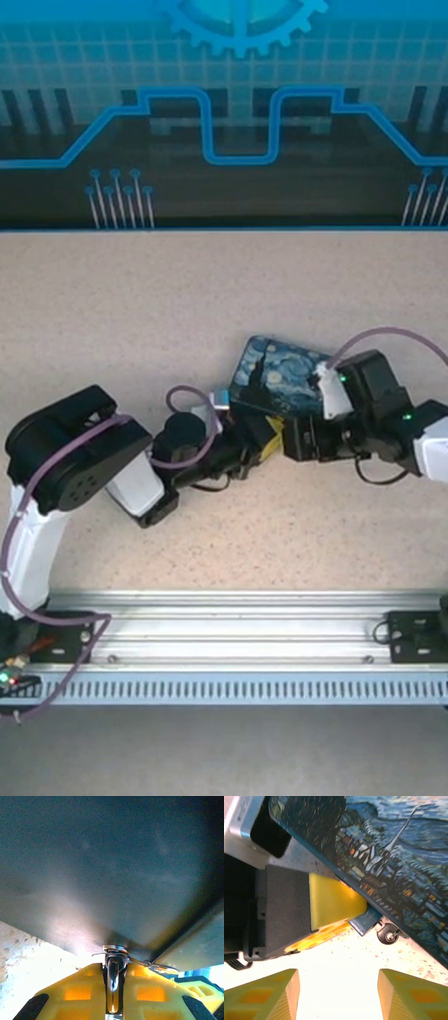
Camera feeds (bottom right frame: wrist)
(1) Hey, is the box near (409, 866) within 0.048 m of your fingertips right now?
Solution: No
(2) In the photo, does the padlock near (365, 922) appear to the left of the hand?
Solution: No
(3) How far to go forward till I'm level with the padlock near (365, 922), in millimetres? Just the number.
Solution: 36
